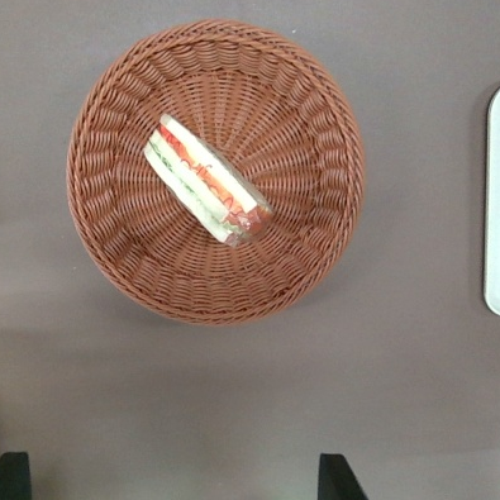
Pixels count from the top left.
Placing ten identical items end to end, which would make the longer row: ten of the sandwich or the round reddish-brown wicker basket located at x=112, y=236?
the round reddish-brown wicker basket

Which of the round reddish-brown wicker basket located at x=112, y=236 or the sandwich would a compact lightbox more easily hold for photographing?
the sandwich

